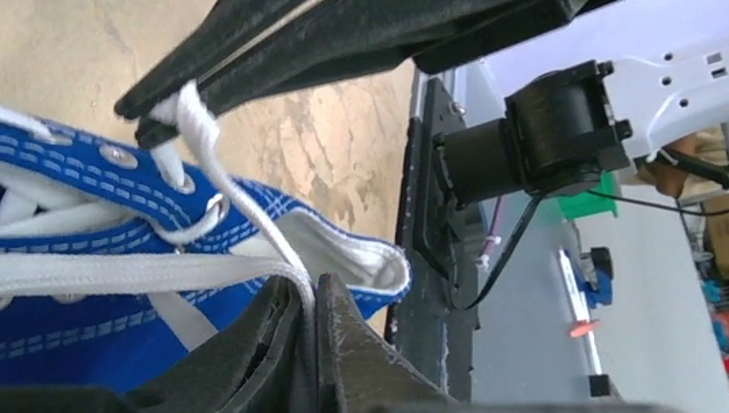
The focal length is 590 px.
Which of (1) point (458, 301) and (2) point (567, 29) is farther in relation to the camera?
(2) point (567, 29)

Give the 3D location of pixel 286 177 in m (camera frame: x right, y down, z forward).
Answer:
(-0.043, -0.016, 0.317)

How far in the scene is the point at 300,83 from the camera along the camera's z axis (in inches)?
5.73

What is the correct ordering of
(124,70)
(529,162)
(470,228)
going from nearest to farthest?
(124,70), (529,162), (470,228)

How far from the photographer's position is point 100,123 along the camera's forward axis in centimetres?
21.5

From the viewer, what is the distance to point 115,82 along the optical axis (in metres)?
0.23

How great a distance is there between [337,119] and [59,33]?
20.2 cm

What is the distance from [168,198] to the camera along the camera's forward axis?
14.4cm

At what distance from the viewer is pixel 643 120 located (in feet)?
1.33

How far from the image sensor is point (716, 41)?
39.1 centimetres

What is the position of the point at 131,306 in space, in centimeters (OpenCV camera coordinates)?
(-6.6, 2.8, 16.4)

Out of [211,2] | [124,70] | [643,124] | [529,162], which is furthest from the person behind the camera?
[529,162]

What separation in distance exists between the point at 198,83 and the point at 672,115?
0.37m

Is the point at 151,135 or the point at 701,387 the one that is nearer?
the point at 151,135

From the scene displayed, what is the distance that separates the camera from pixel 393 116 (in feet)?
1.55

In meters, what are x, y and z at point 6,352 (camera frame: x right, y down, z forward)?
(-0.087, 0.035, 0.138)

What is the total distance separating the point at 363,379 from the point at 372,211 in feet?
1.04

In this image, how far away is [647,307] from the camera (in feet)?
8.23

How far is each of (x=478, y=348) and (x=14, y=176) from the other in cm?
42.3

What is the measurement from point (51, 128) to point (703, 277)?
10.606ft

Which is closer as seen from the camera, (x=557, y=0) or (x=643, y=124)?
(x=557, y=0)

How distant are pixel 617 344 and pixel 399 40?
263.8cm

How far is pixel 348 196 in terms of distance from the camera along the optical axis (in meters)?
0.37
